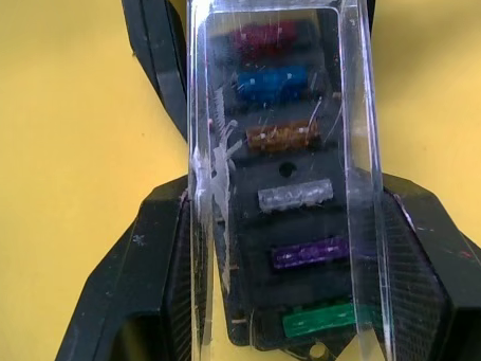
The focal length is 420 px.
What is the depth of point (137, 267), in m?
0.065
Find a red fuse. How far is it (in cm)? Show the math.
Pixel: (295, 134)
Edges: (247, 142), (318, 132)
Span in pixels = √((318 - 247)² + (142 - 132)²) = 72 px
Real span ≈ 1.7 cm
Distance = focal length × real span / span in pixels = 420 × 1.7 / 72 = 9.9 cm
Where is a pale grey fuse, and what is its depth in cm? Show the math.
Pixel: (309, 193)
Edges: (260, 202), (332, 189)
Span in pixels = √((332 - 260)² + (202 - 189)²) = 73 px
Real span ≈ 1.6 cm
Distance = focal length × real span / span in pixels = 420 × 1.6 / 73 = 9.2 cm
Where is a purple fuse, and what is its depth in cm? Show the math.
Pixel: (330, 250)
Edges: (272, 260), (348, 246)
Span in pixels = √((348 - 272)² + (260 - 246)²) = 77 px
Real span ≈ 1.7 cm
Distance = focal length × real span / span in pixels = 420 × 1.7 / 77 = 9.3 cm
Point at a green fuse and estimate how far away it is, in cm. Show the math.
Pixel: (304, 322)
Edges: (283, 327), (353, 312)
Span in pixels = √((353 - 283)² + (327 - 312)²) = 72 px
Real span ≈ 1.6 cm
Distance = focal length × real span / span in pixels = 420 × 1.6 / 72 = 9.3 cm
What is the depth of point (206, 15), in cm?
10.0
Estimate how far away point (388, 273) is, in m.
0.079
